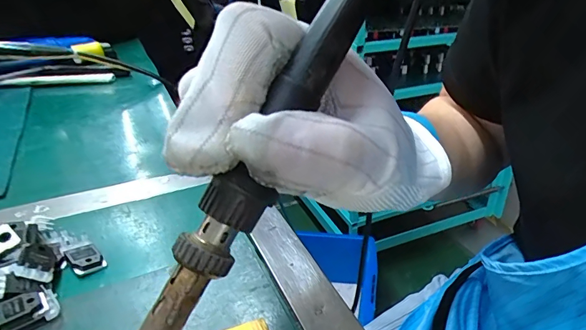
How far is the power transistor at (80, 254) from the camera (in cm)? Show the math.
Opposite edges: (61, 232), (96, 272)
True size ≈ 3.1 cm
Apparent size = √((96 − 61)² + (272 − 232)²) = 53 px
Focal length ≈ 400 px
Distance = focal length × true size ÷ apparent size = 400 × 3.1 ÷ 53 = 23.4 cm
